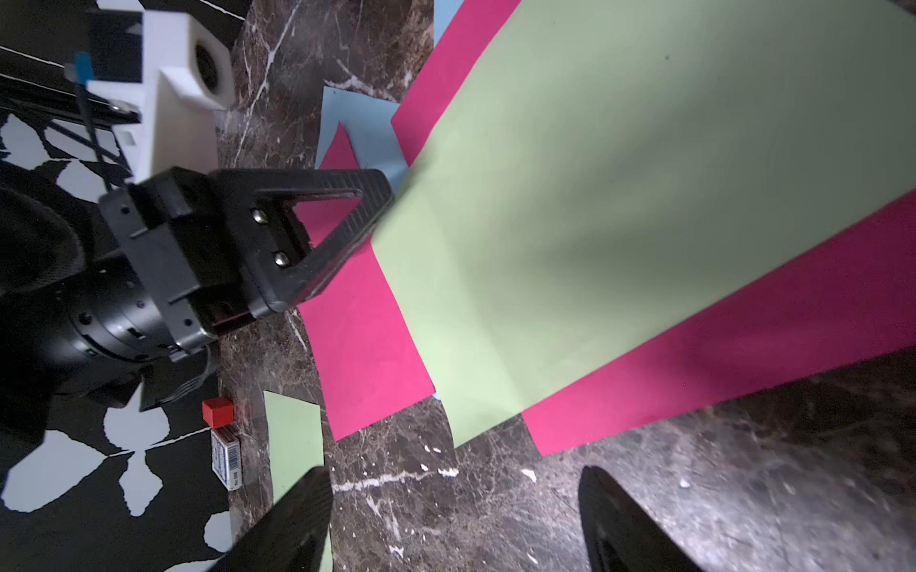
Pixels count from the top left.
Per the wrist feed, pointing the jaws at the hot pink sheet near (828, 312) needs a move up.
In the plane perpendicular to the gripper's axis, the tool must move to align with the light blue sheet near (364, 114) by 6.8 cm to the left and 9.3 cm up.
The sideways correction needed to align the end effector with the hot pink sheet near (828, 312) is 10.7 cm to the right.
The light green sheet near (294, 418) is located 31.4 cm from the end effector's fingertips.
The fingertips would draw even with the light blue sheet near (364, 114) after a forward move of 20.5 cm.
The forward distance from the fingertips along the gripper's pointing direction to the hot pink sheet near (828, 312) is 1.8 cm.
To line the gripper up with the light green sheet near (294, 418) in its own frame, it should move 17.4 cm to the left and 17.9 cm down.
